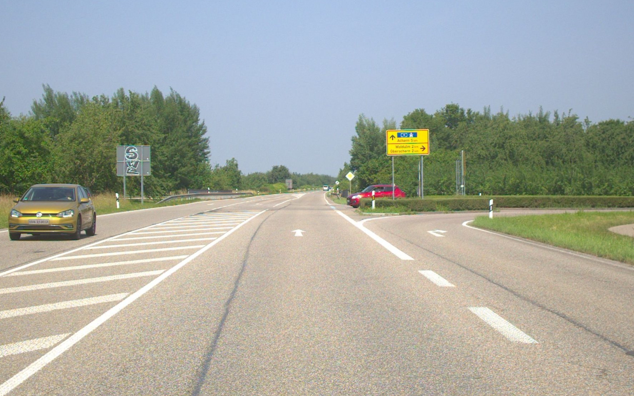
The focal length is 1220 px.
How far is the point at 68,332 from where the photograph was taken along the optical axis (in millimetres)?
11995

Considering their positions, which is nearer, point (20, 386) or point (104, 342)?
point (20, 386)

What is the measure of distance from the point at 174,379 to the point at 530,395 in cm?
266

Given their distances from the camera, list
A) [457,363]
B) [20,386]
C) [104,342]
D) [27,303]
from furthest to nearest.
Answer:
[27,303] → [104,342] → [457,363] → [20,386]

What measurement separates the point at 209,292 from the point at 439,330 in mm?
4772

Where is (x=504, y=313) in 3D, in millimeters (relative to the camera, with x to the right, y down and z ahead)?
(2139, 1310, 13996)

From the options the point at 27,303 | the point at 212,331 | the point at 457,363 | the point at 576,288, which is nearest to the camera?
the point at 457,363

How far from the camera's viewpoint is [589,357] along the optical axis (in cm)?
1058

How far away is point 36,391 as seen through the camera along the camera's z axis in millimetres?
8683

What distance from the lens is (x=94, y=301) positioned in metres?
15.0

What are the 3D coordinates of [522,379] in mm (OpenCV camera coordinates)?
(1583, 1389, 9399)

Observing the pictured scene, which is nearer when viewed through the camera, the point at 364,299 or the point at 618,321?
the point at 618,321

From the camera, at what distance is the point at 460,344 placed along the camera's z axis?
11331mm

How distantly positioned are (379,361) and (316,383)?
117cm

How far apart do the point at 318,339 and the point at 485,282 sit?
6.91 m

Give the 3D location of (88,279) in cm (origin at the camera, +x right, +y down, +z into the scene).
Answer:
(-341, 122, 1824)

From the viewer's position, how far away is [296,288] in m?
16.9

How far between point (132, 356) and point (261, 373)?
1.48 metres

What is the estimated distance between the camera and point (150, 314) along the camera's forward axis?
13601 millimetres

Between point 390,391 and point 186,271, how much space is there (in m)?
11.3

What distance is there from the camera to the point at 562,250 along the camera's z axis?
2676cm

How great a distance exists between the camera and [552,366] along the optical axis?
10.00 meters

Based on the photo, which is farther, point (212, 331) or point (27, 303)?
point (27, 303)
